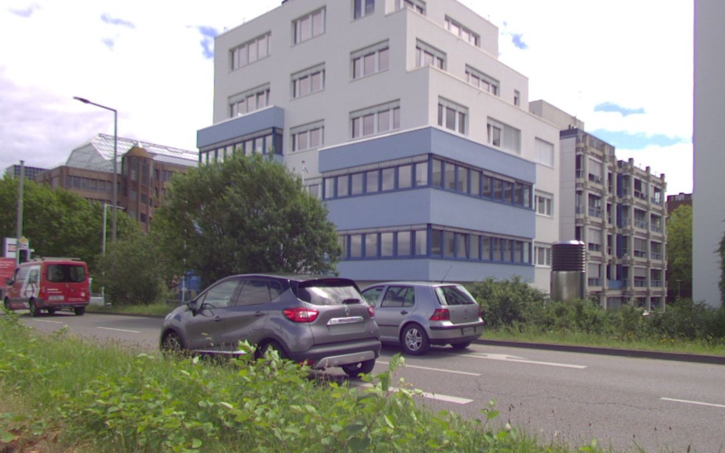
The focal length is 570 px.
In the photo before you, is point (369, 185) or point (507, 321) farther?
point (369, 185)

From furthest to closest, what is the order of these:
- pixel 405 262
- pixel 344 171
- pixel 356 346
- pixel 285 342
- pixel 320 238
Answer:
pixel 344 171 > pixel 405 262 > pixel 320 238 > pixel 285 342 > pixel 356 346

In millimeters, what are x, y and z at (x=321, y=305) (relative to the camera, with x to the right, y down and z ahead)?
(-495, 952, 7113)

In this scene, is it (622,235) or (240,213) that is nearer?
(240,213)

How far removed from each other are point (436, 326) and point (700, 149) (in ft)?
70.6

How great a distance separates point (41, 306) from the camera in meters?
24.6

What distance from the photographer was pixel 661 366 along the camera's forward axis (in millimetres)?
8960

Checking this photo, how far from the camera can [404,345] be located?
7.22 m

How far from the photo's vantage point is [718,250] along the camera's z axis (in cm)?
2478

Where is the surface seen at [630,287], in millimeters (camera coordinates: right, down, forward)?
(31511, 6912, 64732)

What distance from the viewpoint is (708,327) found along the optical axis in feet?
61.5

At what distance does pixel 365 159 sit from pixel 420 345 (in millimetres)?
26875

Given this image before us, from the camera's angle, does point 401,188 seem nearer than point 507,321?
No

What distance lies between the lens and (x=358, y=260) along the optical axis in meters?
33.6

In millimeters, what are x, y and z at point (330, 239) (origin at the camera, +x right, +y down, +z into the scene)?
(-1129, 477, 20629)

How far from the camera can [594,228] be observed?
5784 centimetres

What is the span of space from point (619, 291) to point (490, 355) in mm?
59672

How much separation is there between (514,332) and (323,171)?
26.8 meters

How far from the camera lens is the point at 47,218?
6845cm

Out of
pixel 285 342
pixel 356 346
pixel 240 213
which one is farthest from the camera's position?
pixel 240 213

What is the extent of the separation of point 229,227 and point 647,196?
6379cm

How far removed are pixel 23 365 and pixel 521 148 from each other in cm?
3593

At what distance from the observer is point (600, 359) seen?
9.95m
